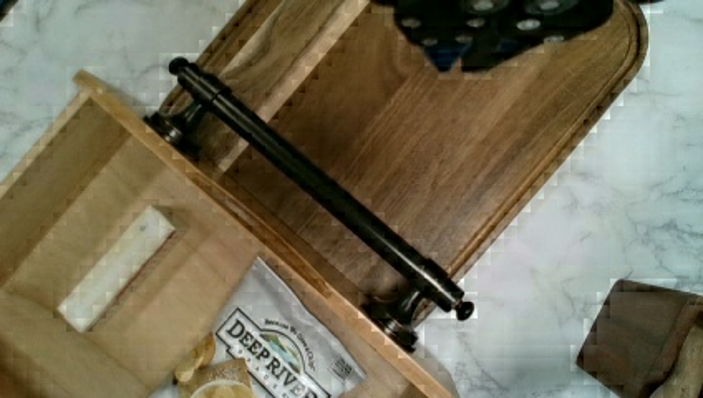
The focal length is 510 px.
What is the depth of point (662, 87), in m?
0.449
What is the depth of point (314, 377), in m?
0.405
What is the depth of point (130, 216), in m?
0.460
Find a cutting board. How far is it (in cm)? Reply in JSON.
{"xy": [465, 141], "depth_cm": 44.4}
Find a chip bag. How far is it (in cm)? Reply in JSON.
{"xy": [282, 349], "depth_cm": 41.0}
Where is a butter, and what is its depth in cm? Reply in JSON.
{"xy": [115, 267], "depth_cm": 42.4}
